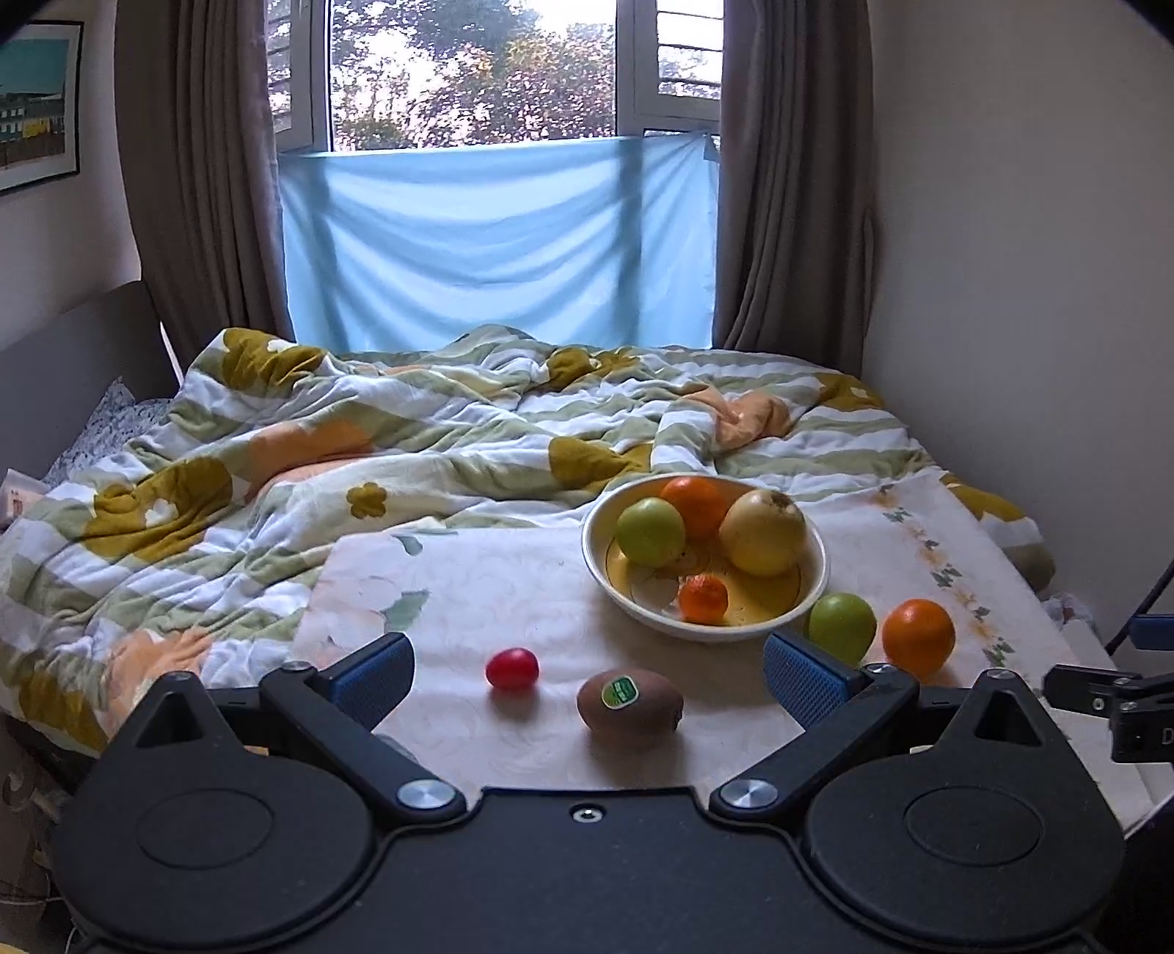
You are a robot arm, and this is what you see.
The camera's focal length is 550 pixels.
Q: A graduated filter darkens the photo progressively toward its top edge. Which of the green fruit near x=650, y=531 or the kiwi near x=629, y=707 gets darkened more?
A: The green fruit.
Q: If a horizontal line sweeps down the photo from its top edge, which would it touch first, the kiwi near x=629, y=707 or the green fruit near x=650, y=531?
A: The green fruit.
